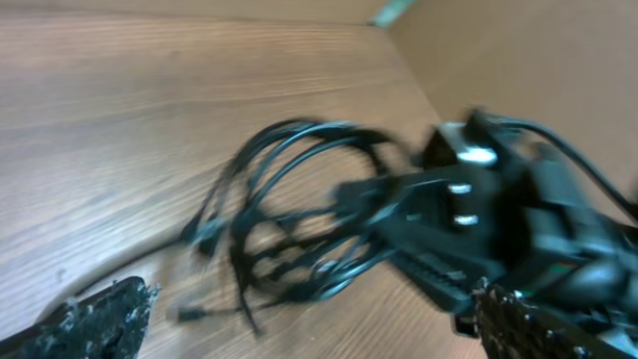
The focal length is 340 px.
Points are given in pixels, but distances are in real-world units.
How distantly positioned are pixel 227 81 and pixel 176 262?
291 mm

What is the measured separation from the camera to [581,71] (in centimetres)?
65.2

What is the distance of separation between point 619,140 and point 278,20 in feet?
2.296

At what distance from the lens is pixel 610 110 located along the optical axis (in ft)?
2.095

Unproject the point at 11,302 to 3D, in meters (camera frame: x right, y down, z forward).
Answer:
(-0.267, 0.107, 0.291)

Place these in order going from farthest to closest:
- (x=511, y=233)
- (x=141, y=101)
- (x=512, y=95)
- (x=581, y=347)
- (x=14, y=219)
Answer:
(x=512, y=95), (x=141, y=101), (x=14, y=219), (x=511, y=233), (x=581, y=347)

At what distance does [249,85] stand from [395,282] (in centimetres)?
39.8

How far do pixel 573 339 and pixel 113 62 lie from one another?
52.5cm

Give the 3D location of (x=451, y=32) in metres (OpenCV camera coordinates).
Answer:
(0.318, -0.352, 0.805)

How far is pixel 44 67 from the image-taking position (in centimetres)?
38.8

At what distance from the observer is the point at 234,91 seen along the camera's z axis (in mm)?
530

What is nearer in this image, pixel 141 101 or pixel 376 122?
pixel 141 101

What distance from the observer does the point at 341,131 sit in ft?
0.724

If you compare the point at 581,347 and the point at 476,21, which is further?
the point at 476,21

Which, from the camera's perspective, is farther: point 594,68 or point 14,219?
point 594,68

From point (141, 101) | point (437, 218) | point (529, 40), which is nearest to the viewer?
point (437, 218)

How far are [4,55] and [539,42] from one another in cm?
87.4

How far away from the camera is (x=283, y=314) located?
1.380ft

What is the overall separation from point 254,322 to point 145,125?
0.911 ft

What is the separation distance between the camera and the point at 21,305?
29.3cm

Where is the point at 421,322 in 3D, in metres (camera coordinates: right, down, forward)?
(0.164, 0.228, 0.541)

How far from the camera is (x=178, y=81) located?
48.0 cm

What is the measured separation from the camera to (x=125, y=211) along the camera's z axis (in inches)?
14.61
